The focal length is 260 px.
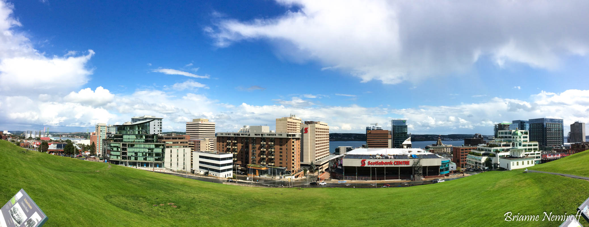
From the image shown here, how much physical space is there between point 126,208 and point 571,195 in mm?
49536

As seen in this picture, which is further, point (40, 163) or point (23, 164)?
point (40, 163)

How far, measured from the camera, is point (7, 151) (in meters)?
38.5

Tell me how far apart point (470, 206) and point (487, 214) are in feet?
14.7

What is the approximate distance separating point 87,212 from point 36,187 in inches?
256

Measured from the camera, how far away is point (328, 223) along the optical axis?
3675cm

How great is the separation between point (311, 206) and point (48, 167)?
4466 centimetres

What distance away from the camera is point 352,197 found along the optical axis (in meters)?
54.3

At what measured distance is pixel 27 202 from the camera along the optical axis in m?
15.9

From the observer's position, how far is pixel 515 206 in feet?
89.6

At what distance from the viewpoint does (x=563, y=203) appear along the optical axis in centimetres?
2366

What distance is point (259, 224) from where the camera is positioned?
115 feet

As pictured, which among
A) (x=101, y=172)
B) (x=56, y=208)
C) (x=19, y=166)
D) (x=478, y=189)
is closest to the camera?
(x=56, y=208)

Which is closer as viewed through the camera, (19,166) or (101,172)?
(19,166)

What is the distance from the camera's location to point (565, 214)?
2164 cm

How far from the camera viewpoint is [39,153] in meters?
48.8

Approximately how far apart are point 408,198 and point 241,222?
98.3ft

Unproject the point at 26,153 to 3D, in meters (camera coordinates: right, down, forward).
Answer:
(-47.04, 7.05, 45.38)

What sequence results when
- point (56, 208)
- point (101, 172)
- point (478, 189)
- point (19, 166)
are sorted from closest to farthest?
1. point (56, 208)
2. point (19, 166)
3. point (478, 189)
4. point (101, 172)

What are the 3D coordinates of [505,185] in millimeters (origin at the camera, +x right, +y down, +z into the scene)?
(30419, 10358, 37188)

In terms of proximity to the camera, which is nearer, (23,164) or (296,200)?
(23,164)

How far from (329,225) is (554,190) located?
25.4 meters

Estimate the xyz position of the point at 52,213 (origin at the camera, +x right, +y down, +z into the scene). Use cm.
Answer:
(-2125, 876, 2269)
